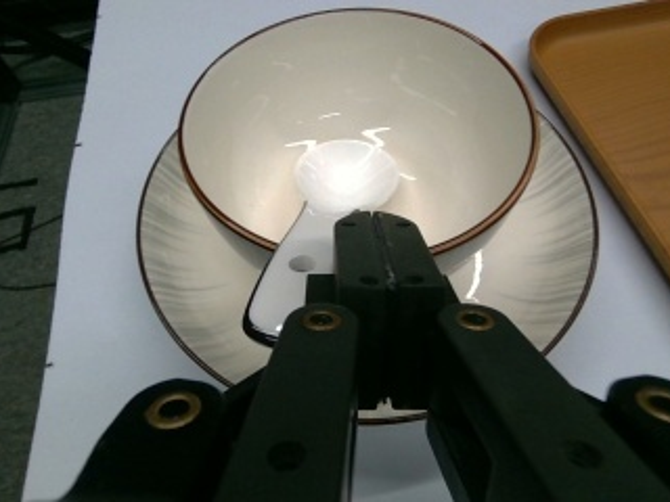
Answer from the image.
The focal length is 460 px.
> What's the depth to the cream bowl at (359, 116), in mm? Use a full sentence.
The distance from the camera to the cream bowl at (359, 116) is 194 mm.
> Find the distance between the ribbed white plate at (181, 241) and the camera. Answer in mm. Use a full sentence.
The ribbed white plate at (181, 241) has a depth from the camera of 187 mm.
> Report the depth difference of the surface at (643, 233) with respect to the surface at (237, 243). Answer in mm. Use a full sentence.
The front-to-back separation from the surface at (237, 243) back to the surface at (643, 233) is 55 mm.
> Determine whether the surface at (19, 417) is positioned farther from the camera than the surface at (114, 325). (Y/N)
Y
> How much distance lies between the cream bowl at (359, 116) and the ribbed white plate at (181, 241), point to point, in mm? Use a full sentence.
The real-world distance between the cream bowl at (359, 116) and the ribbed white plate at (181, 241) is approximately 91 mm.
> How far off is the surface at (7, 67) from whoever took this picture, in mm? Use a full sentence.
In camera coordinates, the surface at (7, 67) has a depth of 1249 mm.
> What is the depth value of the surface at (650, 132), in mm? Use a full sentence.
Seen from the camera, the surface at (650, 132) lies at a depth of 224 mm.
